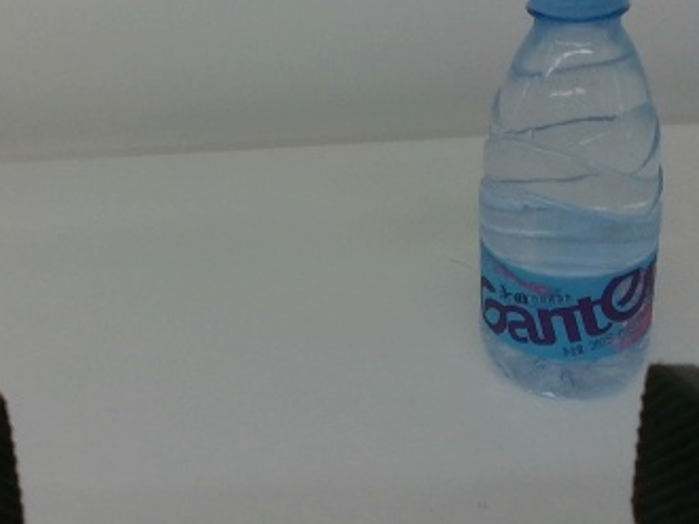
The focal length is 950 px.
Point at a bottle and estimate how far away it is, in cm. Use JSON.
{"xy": [570, 194], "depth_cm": 32.7}
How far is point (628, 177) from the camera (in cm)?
32.7
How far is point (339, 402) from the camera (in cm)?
39.3
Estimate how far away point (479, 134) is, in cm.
65.9
